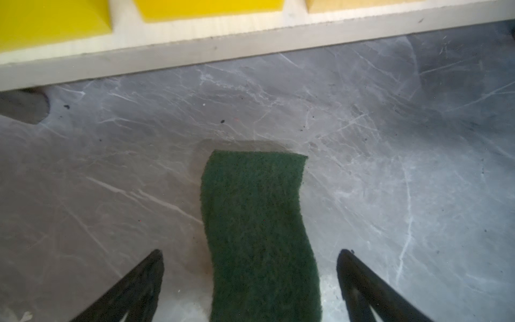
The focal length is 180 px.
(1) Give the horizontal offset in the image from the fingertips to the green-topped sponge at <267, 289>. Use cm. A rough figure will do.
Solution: right by 1
